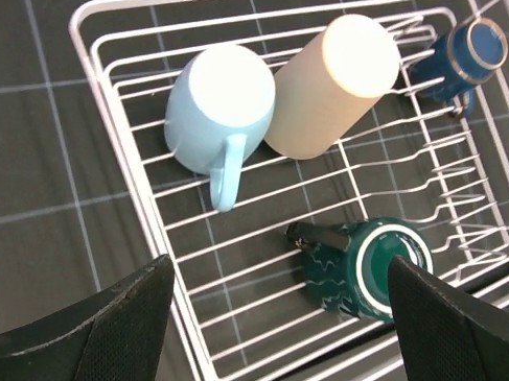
the light blue mug at (x=222, y=96) distance to camera: 26.8cm
width (the beige cup): 6.6cm
the light blue mug at (x=222, y=96) span across: 7.3cm
3D distance between the dish rack at (x=273, y=359) and the teal-green mug at (x=347, y=256): 14.1cm
